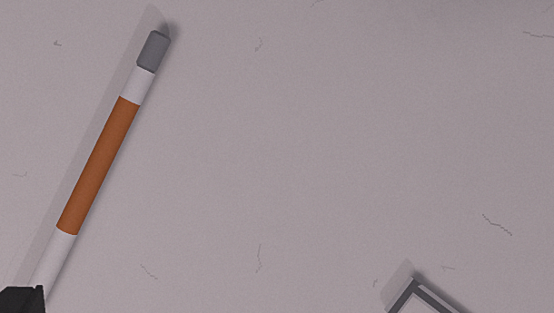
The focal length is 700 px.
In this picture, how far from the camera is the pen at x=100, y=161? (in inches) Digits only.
9.2
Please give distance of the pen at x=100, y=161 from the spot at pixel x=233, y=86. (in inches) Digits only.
2.0
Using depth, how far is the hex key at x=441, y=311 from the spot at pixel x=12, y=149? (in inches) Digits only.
6.2
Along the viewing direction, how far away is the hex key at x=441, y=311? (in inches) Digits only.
9.0
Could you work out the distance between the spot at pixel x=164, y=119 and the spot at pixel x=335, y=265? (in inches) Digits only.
3.0
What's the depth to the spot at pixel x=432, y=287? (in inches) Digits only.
9.1
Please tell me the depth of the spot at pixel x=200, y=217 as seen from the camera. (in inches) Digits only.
9.4
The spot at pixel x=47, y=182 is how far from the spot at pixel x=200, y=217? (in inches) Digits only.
2.2
